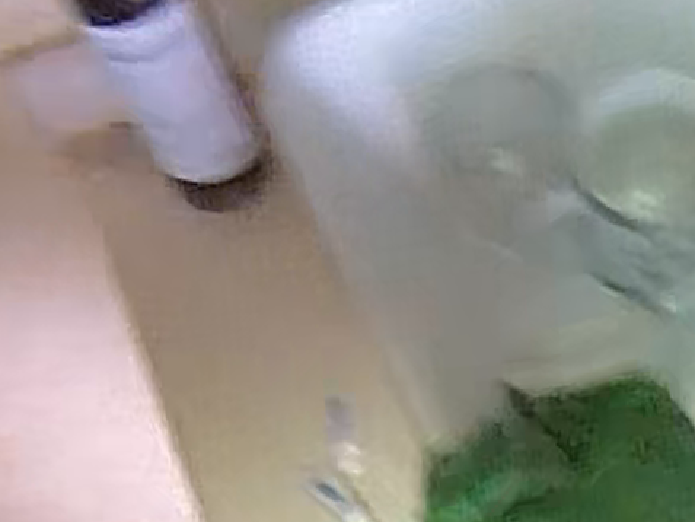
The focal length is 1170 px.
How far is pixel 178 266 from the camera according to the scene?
2.520 ft

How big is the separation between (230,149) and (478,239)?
0.15 meters

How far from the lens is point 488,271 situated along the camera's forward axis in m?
0.58

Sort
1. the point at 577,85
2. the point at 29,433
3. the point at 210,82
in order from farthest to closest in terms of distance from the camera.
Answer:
the point at 29,433 > the point at 210,82 > the point at 577,85

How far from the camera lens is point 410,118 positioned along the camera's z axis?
57.3cm

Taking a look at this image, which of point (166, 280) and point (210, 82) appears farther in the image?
point (166, 280)

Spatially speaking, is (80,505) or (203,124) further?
(80,505)

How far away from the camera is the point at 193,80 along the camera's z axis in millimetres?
607

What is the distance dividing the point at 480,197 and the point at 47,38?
26.3cm

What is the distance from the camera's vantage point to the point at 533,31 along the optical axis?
559 mm

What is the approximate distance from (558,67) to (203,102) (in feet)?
0.59

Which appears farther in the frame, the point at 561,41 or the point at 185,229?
the point at 185,229

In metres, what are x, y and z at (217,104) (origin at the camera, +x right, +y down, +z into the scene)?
(-0.061, -0.077, 0.621)

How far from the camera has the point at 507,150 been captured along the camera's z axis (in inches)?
22.26

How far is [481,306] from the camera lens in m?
0.58

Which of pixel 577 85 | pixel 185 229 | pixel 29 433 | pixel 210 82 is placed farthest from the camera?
pixel 29 433

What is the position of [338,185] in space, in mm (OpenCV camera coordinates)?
(-2, -36, 588)

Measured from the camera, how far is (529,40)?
55.9 cm

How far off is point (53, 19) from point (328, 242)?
0.694 feet

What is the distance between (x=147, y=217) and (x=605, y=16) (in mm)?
326

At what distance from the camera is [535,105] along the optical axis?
0.56m

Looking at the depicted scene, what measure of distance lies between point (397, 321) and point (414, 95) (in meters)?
0.11

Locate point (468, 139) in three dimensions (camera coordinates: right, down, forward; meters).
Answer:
(0.059, -0.058, 0.569)
